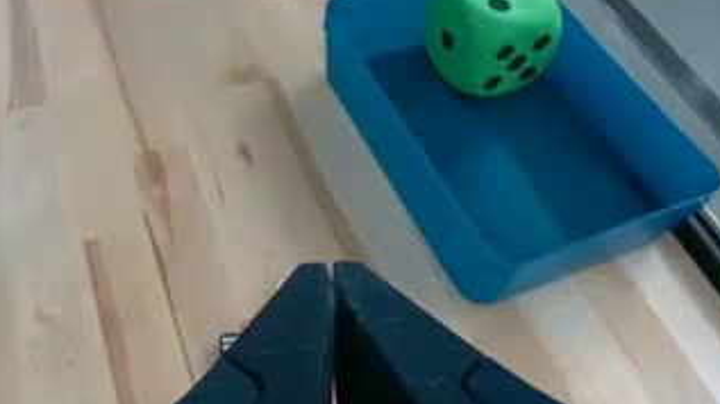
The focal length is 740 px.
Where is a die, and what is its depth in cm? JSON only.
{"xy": [494, 14], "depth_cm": 54.2}
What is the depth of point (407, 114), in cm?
58.4
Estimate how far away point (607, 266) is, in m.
0.51
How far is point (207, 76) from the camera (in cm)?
59.6
